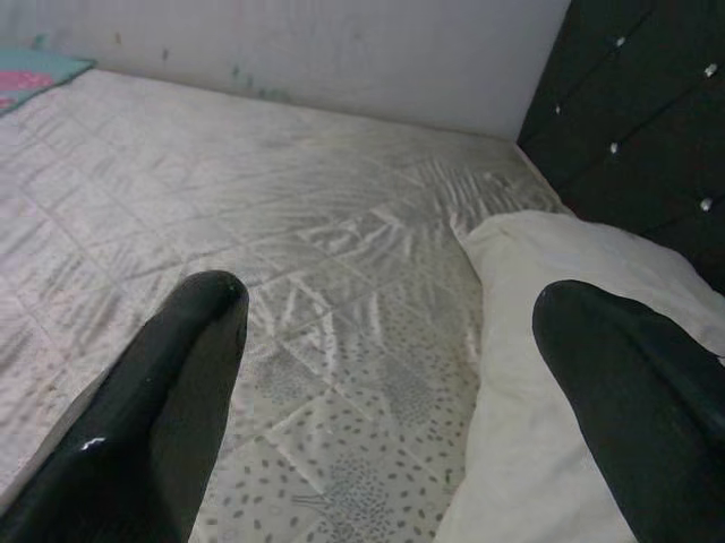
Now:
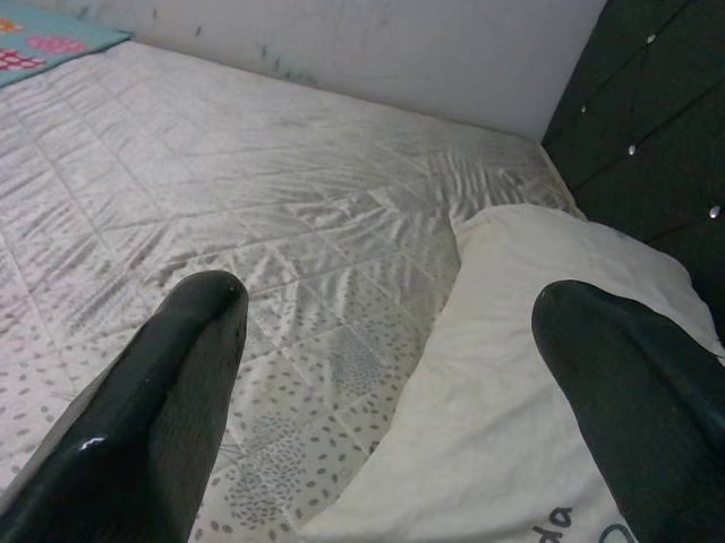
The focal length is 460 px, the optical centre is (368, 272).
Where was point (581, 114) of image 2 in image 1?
[556, 115]
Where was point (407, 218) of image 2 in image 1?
[415, 234]
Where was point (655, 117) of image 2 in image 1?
[635, 116]
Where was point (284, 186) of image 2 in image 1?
[290, 212]
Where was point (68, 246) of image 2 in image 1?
[91, 302]
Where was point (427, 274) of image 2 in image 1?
[449, 289]
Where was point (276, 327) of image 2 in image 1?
[324, 363]
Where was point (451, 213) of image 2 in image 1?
[452, 223]
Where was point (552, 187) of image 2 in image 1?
[537, 187]
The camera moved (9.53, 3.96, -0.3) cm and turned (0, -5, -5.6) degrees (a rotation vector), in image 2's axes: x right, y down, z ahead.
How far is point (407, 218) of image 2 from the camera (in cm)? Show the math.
Same point in image 1: (415, 234)
Lens distortion: small
Corrected for the turn = (415, 234) rotated by (0, 5, 5.6) degrees = (460, 240)
Shift in x = 460 − 407 = 53 px
Pixels from centre = 460 − 368 = 92 px
Depth = (focal length × move right − pixels from centre × move ahead) / shift = (460 × 9.53 − 92 × (-0.3)) / 53 = (4383.8 − (-27.6)) / 53 = 4411.4 / 53 = 83.2 cm
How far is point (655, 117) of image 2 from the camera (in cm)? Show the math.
Same point in image 1: (635, 116)
Lens distortion: small
Corrected for the turn = (635, 116) rotated by (0, 5, 5.6) degrees = (707, 137)
Shift in x = 707 − 655 = 52 px
Pixels from centre = 707 − 368 = 339 px
Depth = (focal length × move right − pixels from centre × move ahead) / shift = (460 × 9.53 − 339 × (-0.3)) / 52 = (4383.8 − (-101.7)) / 52 = 4485.5 / 52 = 86.3 cm
